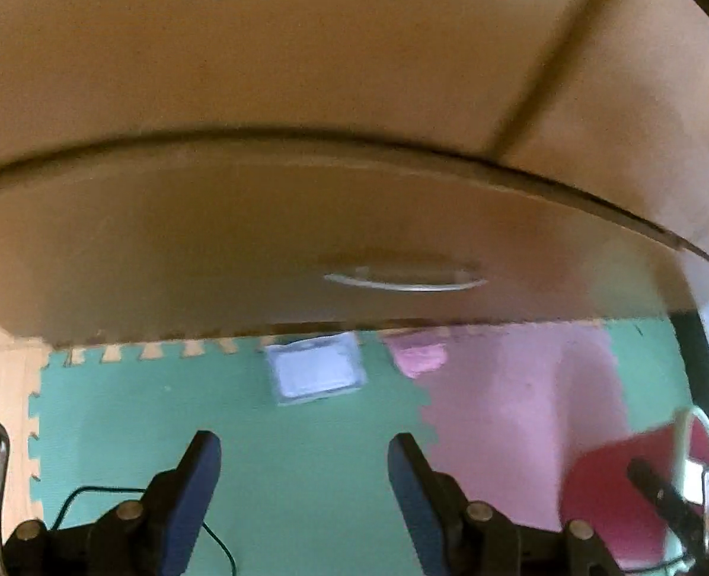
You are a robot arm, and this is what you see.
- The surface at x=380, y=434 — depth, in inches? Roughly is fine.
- About 18in
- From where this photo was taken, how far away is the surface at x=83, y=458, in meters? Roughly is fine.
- About 0.32m
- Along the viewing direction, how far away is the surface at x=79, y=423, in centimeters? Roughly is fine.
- About 34cm
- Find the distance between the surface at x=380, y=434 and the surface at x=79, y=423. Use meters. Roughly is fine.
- About 0.40m
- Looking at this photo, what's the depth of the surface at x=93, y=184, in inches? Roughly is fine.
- About 6in
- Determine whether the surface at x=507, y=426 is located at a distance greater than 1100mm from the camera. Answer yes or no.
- No
